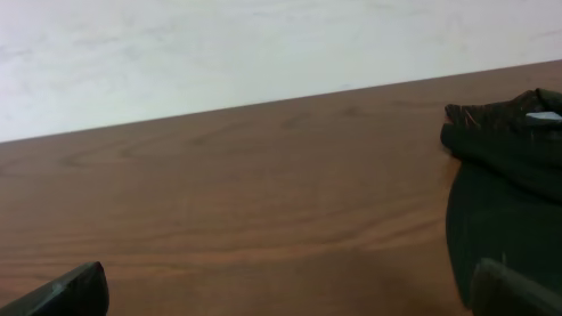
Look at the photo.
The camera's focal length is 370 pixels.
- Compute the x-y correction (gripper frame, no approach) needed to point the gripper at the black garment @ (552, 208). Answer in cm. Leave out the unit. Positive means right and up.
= (+22.3, -9.7)
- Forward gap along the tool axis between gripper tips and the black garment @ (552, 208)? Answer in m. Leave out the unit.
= 0.193
